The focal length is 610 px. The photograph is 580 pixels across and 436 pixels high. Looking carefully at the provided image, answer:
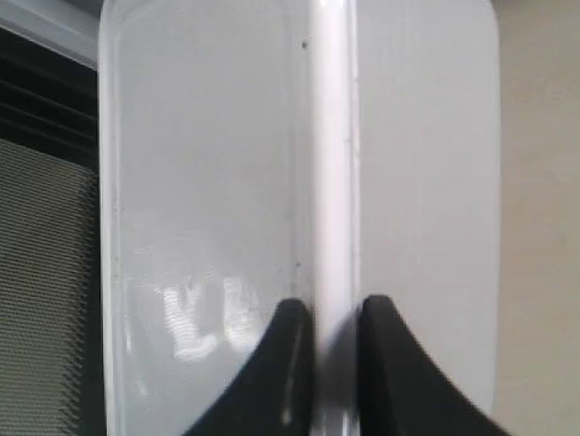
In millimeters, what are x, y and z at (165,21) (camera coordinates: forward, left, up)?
(171, 35, 55)

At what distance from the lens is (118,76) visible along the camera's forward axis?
19.4 centimetres

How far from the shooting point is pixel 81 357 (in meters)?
0.349

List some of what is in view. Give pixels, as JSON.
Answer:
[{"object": "container", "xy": [222, 180]}]

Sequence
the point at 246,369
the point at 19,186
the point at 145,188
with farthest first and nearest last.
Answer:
the point at 19,186 → the point at 145,188 → the point at 246,369

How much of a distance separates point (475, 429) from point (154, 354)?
0.463 ft

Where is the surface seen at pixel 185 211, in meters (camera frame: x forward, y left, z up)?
(0.176, 0.029, 0.002)

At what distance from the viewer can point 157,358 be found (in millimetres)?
197

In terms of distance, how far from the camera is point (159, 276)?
19.2 centimetres

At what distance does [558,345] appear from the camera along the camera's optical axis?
243mm

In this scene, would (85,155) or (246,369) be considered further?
(85,155)

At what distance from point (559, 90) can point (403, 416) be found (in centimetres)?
24.1

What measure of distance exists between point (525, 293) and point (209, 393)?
0.486 ft

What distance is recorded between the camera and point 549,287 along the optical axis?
252 mm

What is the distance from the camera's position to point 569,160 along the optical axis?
26.1 centimetres

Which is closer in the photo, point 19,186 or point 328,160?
point 328,160

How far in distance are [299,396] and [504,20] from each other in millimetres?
269

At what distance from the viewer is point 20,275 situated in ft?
1.141
